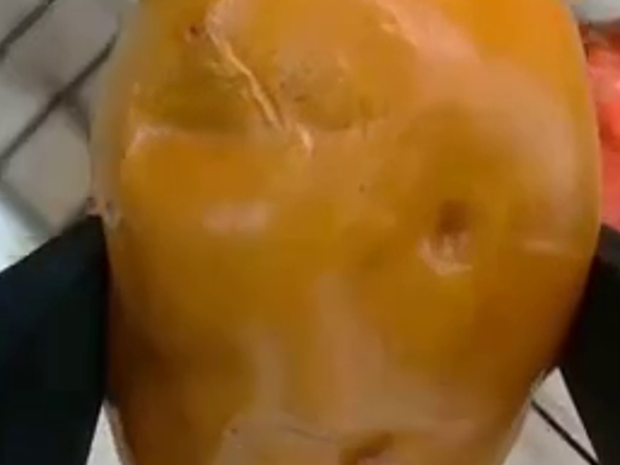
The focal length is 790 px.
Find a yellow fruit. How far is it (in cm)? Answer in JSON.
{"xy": [346, 128], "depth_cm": 7.8}
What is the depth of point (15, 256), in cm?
21.0
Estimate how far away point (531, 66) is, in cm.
8.2
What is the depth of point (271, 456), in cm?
8.6
